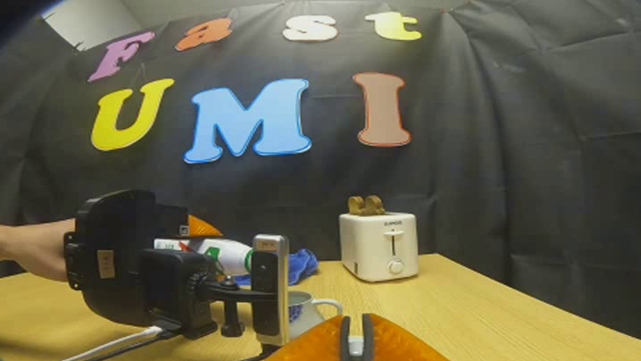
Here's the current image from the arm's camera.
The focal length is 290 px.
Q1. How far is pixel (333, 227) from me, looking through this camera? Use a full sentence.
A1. In this image, the depth of pixel (333, 227) is roughly 0.711 m.

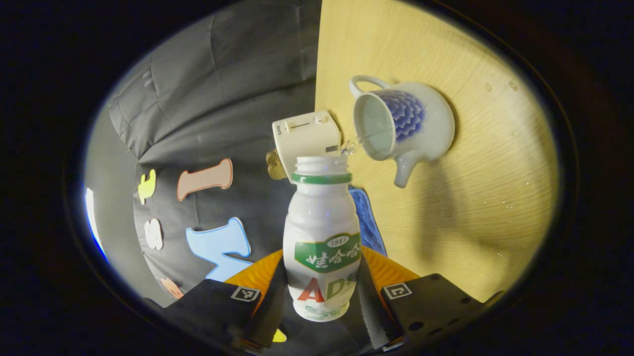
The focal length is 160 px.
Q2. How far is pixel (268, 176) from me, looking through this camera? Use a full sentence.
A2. In this image, the depth of pixel (268, 176) is roughly 0.538 m.

